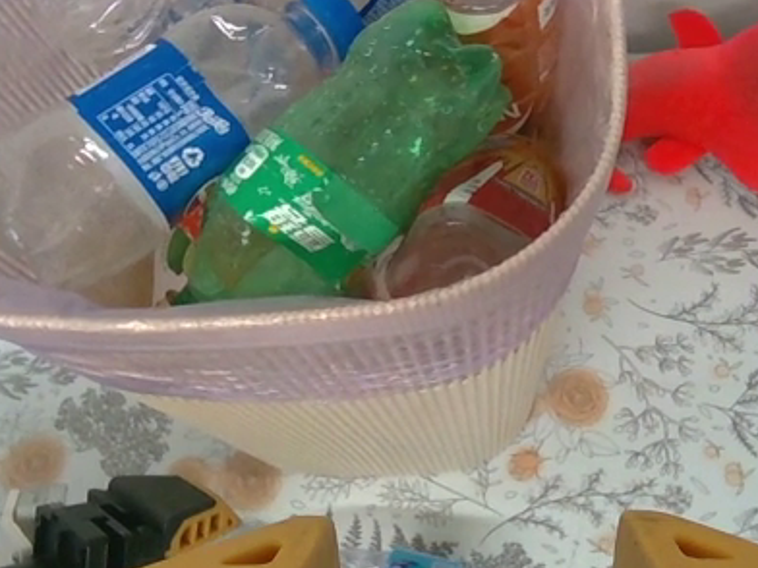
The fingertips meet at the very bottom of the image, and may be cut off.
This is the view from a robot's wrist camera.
Projected onto the approach axis, the distance from the fingertips to the green bottle @ (335, 180) comes to 0.176 m.
To center on the green bottle @ (335, 180), the arm must translate left.
The planar move that aligns the end effector with the blue label @ (153, 111) is 0.112 m left and 0.006 m up.
The remaining forward travel before the fingers are even with the blue label @ (153, 111) is 0.195 m.
